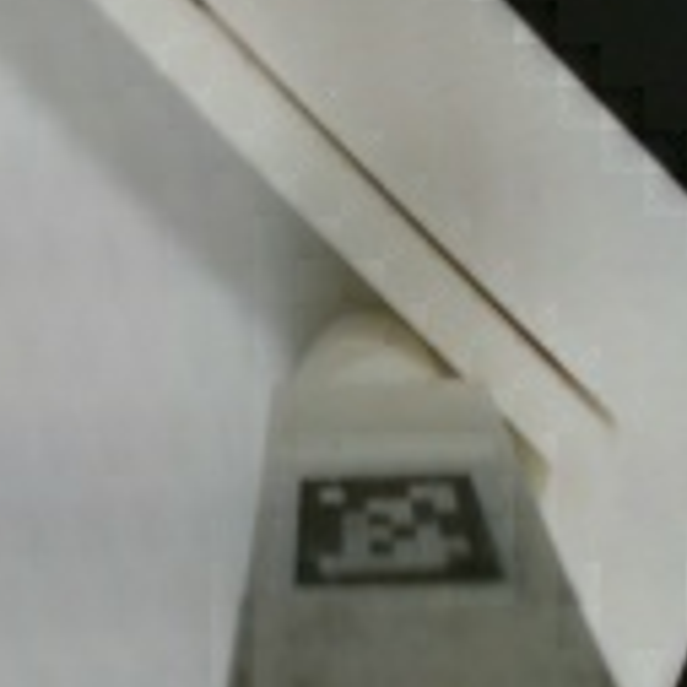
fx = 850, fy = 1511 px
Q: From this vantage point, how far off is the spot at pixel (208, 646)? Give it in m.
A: Roughly 0.151 m.
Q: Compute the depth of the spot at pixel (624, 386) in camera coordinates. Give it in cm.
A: Roughly 12.3 cm.
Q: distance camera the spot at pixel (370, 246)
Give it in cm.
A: Roughly 12.0 cm.
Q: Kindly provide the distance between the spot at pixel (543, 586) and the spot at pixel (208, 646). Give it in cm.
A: Roughly 8.8 cm.
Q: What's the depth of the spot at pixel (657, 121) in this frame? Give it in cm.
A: Roughly 14.6 cm.
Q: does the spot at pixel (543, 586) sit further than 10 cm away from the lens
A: No.
